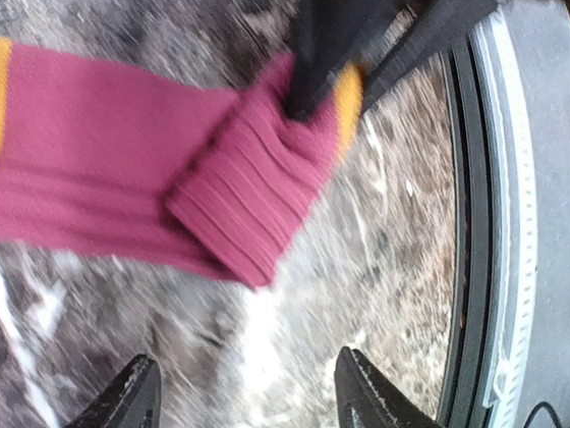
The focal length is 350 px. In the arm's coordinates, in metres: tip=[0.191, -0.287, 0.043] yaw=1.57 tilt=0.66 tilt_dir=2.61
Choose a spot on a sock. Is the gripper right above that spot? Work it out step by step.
Sock: pixel (56, 150)
Where the gripper would land: (218, 341)
Offset right in the image ≈ -0.057 m
Offset up in the image ≈ 0.068 m
Image right, in the arm's axes = (cos(yaw), sin(yaw)) = (cos(1.57), sin(1.57)) = (0.001, 1.000)
Image up, in the arm's axes = (-sin(yaw), cos(yaw)) = (-1.000, 0.001)
Move = offset right × image right + offset up × image up = -0.057 × (0.001, 1.000) + 0.068 × (-1.000, 0.001) = (-0.068, -0.057) m
New position = tip + move = (0.191, -0.287) + (-0.068, -0.057) = (0.123, -0.344) m
Length of the move = √((-0.068)² + (-0.057)²) = 0.089 m
Lined up (within 0.02 m)? 0.089 ≥ 0.02, so no
